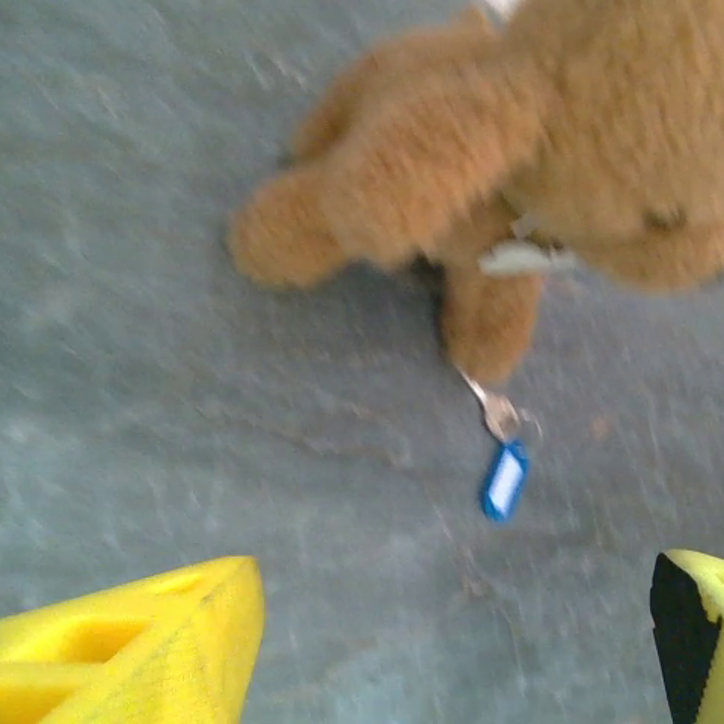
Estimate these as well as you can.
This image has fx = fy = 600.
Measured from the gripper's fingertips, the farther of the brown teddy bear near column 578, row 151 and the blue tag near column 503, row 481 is the blue tag.
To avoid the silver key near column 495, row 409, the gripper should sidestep left.
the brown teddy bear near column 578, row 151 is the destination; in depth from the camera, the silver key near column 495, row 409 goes closer
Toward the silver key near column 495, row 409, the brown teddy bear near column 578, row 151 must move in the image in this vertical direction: down.
